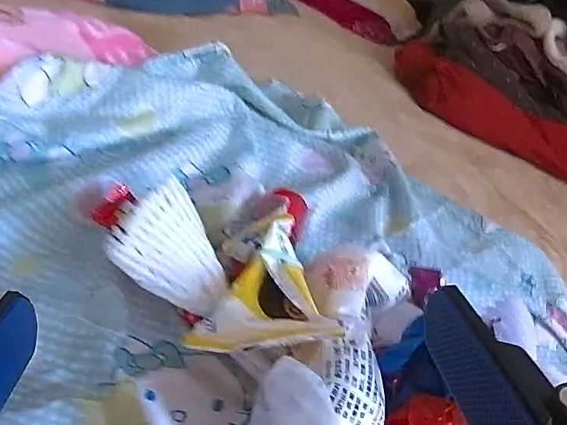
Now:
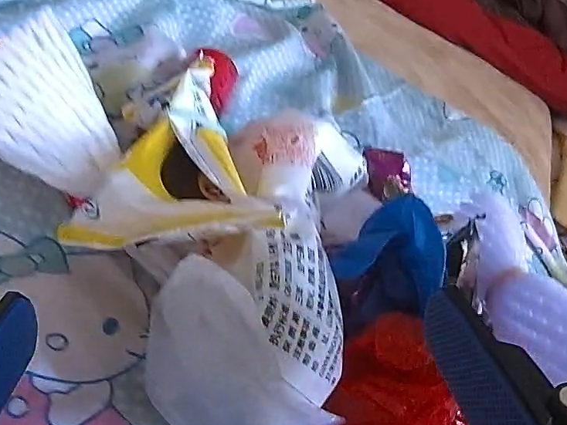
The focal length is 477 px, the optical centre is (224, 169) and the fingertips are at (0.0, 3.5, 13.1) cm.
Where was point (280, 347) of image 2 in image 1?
[341, 415]
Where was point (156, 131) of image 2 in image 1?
[252, 266]
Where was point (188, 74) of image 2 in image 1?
[274, 221]
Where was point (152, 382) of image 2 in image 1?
out of view
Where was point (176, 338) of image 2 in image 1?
[272, 410]
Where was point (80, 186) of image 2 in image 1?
[198, 307]
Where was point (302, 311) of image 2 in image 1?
[356, 392]
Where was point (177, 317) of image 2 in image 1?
[273, 396]
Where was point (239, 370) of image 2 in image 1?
out of view
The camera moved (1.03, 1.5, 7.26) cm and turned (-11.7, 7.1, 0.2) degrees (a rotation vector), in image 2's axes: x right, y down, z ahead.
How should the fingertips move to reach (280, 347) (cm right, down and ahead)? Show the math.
In image 1: (341, 415)
Lens distortion: too large to triangulate
Depth by eye ≈ 12.5 cm
Right of the camera ≈ 1.6 cm
Down from the camera ≈ 5.0 cm
Offset = (right, down, depth) − fingertips = (1.6, 5.0, 12.5) − (0.0, 3.5, 13.1) = (1.6, 1.5, -0.6) cm
Between the fingers? maybe
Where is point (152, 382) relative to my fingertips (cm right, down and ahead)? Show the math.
In image 1: out of view, so can't triangulate
Depth by eye ≈ 13.7 cm
Right of the camera ≈ -2.3 cm
Down from the camera ≈ 6.7 cm
Offset = (right, down, depth) − fingertips = (-2.3, 6.7, 13.7) − (0.0, 3.5, 13.1) = (-2.3, 3.2, 0.6) cm
Between the fingers? no
